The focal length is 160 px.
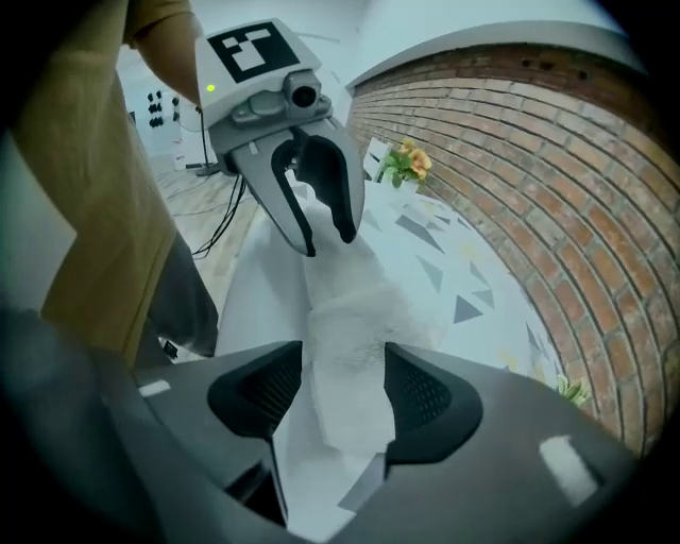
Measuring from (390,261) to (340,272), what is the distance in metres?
0.08

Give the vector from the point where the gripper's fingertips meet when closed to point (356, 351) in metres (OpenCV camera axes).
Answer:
(0.019, 0.021, 0.022)

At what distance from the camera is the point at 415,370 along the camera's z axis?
2.50 inches

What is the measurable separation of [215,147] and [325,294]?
0.520ft

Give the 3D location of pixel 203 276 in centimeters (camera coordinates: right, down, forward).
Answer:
(-89.2, 6.8, 83.0)

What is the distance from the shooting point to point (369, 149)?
1.05 m

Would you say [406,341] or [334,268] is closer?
[406,341]

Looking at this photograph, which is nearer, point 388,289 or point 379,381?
point 379,381

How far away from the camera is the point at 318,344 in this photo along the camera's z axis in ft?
0.41

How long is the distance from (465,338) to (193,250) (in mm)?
1504

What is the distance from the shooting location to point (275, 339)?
0.12m

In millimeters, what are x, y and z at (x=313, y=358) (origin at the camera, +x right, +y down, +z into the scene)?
(-23, 74, 117)

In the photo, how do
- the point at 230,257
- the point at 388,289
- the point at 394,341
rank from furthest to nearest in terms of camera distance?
the point at 230,257 > the point at 388,289 > the point at 394,341

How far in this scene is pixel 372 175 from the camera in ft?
3.19

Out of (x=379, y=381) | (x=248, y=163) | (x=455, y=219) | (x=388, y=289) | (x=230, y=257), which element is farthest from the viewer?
(x=230, y=257)

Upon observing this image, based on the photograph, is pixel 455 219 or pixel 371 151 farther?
pixel 371 151

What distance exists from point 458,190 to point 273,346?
2.258 ft

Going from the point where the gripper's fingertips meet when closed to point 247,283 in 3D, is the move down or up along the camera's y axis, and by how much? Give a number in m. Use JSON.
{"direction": "up", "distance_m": 0.036}

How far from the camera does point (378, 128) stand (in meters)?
1.00

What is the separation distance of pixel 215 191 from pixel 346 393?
2243 millimetres

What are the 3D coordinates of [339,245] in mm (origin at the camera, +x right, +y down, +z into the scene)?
(-5, -28, 216)

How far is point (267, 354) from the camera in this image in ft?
0.23

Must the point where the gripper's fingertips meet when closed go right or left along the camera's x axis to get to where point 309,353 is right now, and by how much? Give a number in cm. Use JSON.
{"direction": "left", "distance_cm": 2.0}

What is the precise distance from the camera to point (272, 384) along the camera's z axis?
0.204 ft

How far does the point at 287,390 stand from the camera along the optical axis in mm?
73

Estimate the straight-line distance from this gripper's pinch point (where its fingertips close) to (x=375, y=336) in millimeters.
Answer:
54
